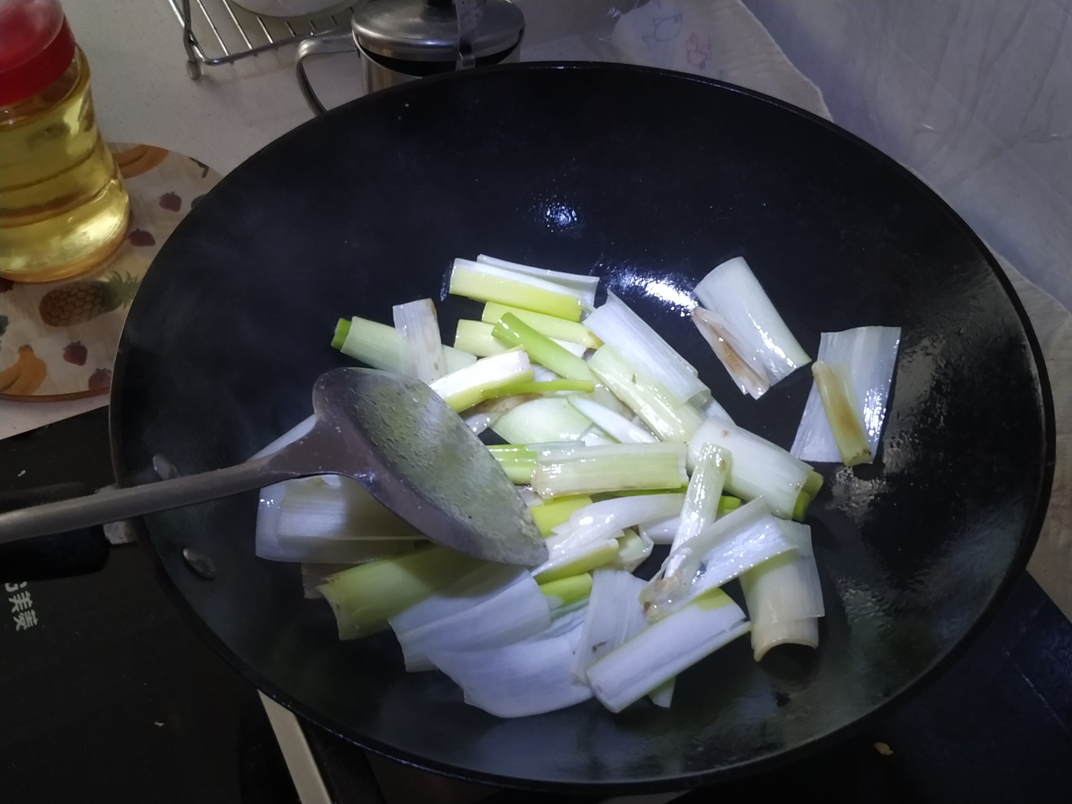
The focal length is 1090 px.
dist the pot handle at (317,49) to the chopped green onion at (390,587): 24.3cm
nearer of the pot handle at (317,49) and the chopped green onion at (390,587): the chopped green onion
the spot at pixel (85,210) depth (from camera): 45.2cm
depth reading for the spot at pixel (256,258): 39.7cm
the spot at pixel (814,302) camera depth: 43.7cm
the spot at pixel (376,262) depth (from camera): 43.6cm
